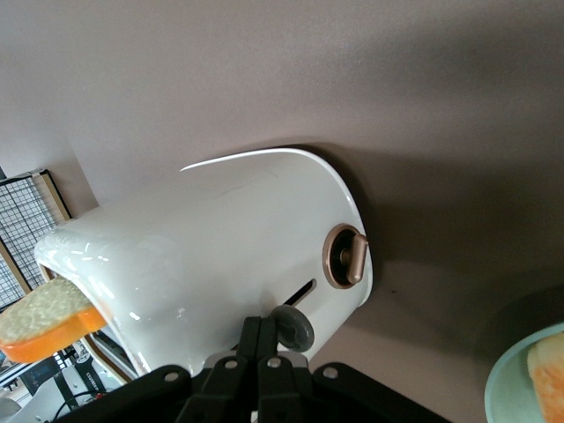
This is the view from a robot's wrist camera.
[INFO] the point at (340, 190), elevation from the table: 0.9 inches
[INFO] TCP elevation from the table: 4.7 inches
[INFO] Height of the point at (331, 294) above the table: 2.4 inches
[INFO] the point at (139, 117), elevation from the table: 0.0 inches
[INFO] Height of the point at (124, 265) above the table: 5.9 inches
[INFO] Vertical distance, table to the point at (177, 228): 4.8 inches
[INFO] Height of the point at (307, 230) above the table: 2.5 inches
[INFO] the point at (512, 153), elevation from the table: 0.0 inches
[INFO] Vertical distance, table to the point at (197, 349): 5.7 inches
